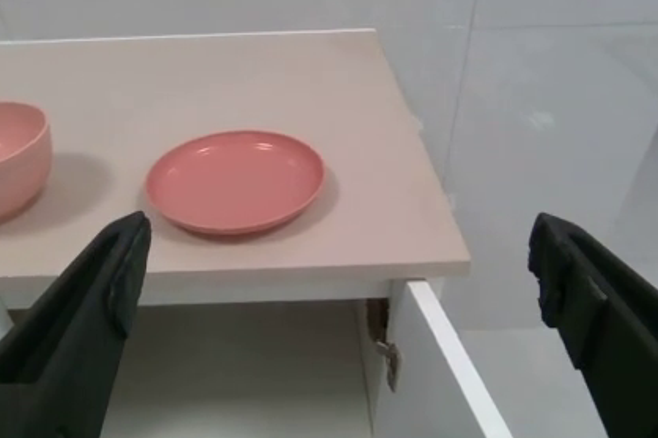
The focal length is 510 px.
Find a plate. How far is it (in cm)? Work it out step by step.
Pixel: (235, 183)
Opposite edges: (147, 182), (323, 182)
Apparent size = 323 - 147 = 176 px
Actual size ≈ 16.6 cm
Distance from the camera = focal length × actual size / apparent size = 510 × 16.6 / 176 = 48.1 cm
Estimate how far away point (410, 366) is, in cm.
45.7
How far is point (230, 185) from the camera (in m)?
0.509
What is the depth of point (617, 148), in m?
1.028
